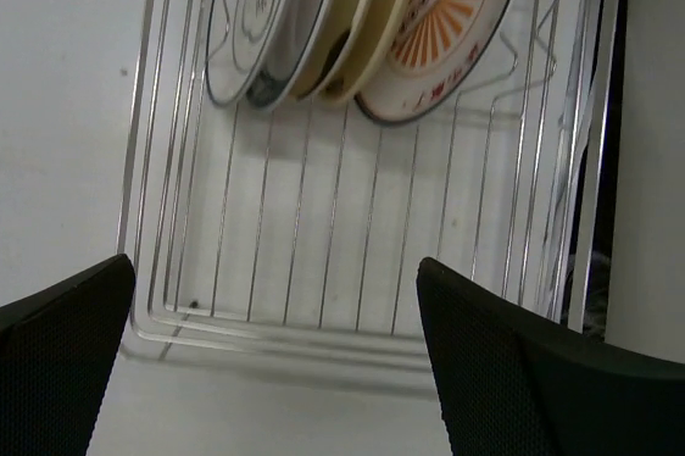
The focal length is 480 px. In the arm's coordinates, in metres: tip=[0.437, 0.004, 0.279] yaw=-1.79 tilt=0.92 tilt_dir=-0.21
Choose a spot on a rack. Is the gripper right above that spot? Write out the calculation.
Rack: at (277, 231)
Going straight down, the gripper lands at: (289, 243)
Gap right in the image: about -0.011 m
Gap up in the image: about 0.011 m
Image right, in the arm's axes = (cos(yaw), sin(yaw)) = (cos(-1.79), sin(-1.79)) = (-0.217, -0.976)
Image up, in the arm's axes = (-sin(yaw), cos(yaw)) = (0.976, -0.217)
Move = gap right * image right + gap up * image up = -0.011 * (-0.217, -0.976) + 0.011 * (0.976, -0.217) = (0.013, 0.008) m
Goal = tip + move = (0.437, 0.004) + (0.013, 0.008) = (0.450, 0.012) m
Length of the move = sqrt(0.013^2 + 0.008^2) = 0.015 m
Lined up (within 0.02 m)? 0.015 < 0.02, so yes
